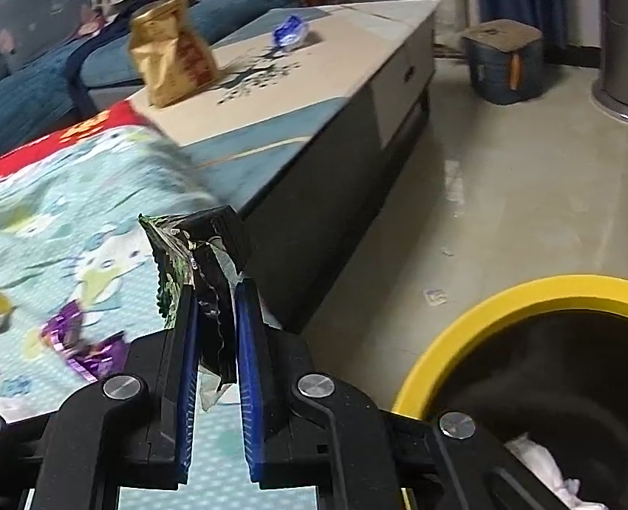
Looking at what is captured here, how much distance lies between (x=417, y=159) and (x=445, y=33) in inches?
30.92

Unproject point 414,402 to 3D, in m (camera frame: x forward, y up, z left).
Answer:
(0.291, -0.099, -0.070)

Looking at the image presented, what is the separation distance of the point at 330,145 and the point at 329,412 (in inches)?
32.32

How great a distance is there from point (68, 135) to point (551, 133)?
4.731 feet

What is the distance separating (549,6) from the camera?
1.501 metres

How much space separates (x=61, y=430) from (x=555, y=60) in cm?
213.2

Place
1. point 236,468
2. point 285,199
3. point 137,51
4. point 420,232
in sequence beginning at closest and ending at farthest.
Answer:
point 236,468, point 285,199, point 137,51, point 420,232

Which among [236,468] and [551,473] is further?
[551,473]

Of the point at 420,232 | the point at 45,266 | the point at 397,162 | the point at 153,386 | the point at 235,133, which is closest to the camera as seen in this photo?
the point at 153,386

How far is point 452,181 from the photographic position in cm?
129.6

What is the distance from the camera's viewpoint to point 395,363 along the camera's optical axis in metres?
0.899

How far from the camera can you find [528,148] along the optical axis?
133.4 centimetres

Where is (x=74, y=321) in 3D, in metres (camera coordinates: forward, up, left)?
(0.266, -0.048, 0.153)

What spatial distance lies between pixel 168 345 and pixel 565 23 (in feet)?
6.739

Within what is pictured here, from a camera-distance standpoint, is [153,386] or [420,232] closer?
[153,386]

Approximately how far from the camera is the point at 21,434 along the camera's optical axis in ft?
0.213

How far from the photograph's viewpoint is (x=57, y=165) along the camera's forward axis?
0.527 meters

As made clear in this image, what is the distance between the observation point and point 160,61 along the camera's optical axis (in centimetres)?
97.4

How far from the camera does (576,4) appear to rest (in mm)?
1488

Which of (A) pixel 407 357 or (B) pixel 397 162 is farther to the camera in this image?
(B) pixel 397 162

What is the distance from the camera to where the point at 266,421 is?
7.6cm

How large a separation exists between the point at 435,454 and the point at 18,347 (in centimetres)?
33.9

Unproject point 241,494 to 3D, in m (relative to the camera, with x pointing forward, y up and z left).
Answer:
(0.205, -0.121, 0.030)
